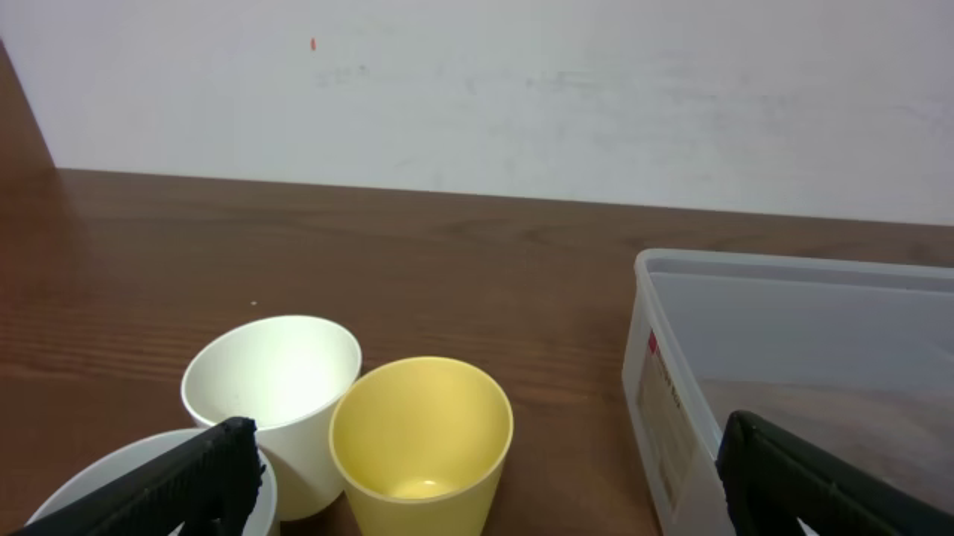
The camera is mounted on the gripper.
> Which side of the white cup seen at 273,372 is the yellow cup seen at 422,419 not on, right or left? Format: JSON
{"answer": "left"}
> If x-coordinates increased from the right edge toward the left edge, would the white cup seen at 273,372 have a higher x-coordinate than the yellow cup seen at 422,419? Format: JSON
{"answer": "yes"}
